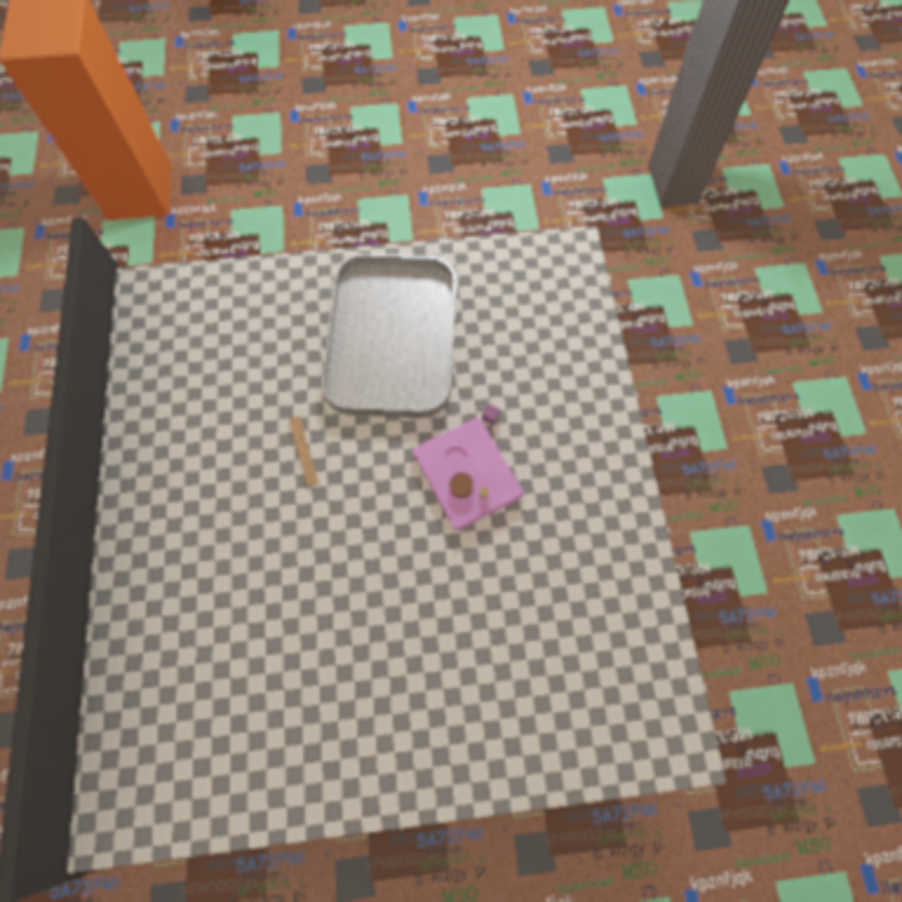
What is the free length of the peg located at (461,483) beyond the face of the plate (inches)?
~0.6 in
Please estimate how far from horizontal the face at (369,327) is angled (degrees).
~0°
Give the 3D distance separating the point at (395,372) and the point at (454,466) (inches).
~8.0 in
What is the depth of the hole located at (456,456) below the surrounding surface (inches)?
~0.2 in
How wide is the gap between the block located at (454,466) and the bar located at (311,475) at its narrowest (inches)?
~6.1 in
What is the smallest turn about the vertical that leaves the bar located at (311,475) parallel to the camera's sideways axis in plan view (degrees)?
~71°
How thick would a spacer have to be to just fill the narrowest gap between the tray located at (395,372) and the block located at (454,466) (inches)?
~1.7 in
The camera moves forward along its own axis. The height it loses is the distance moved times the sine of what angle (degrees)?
~68°
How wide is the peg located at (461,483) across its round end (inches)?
~1.5 in
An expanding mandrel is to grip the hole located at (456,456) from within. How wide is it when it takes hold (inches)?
~1.4 in
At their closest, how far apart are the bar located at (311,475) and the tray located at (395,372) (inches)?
~2.0 in
